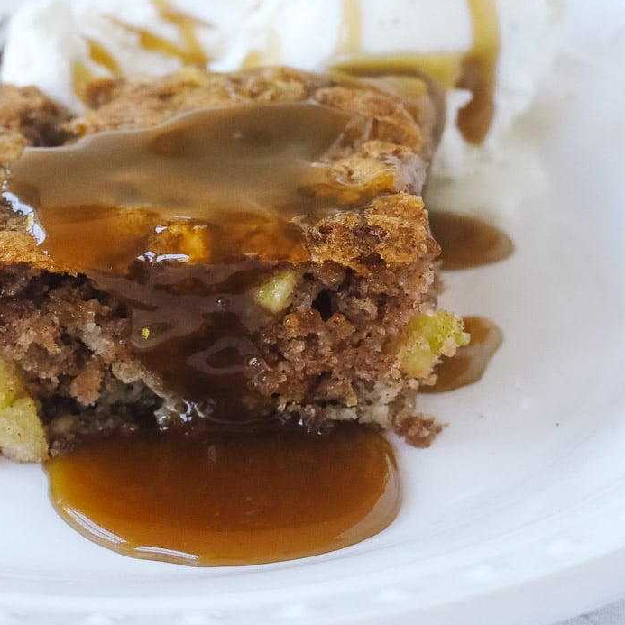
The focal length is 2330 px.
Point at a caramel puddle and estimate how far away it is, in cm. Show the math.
Pixel: (229, 492)
Opposite edges: (50, 495), (399, 490)
Apparent span = sqrt((399 - 50)**2 + (495 - 490)**2) = 349 px
True span ~ 4.5 cm
Distance from the camera = focal length * true span / apparent span = 2330 * 4.5 / 349 = 30.0 cm
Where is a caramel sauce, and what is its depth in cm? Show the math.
Pixel: (205, 333)
Opposite edges: (176, 117), (237, 564)
Apparent span = sqrt((237 - 176)**2 + (564 - 117)**2) = 451 px
True span ~ 6.0 cm
Distance from the camera = focal length * true span / apparent span = 2330 * 6.0 / 451 = 31.0 cm
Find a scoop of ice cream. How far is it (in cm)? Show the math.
Pixel: (322, 14)
Opposite edges: (14, 19), (557, 11)
Apparent span = sqrt((557 - 14)**2 + (19 - 11)**2) = 543 px
True span ~ 8.6 cm
Distance from the camera = focal length * true span / apparent span = 2330 * 8.6 / 543 = 36.9 cm
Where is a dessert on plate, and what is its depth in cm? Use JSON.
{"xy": [218, 189], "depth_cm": 31.1}
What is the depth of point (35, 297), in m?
0.312
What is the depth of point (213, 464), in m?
0.308
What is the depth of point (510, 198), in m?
0.363
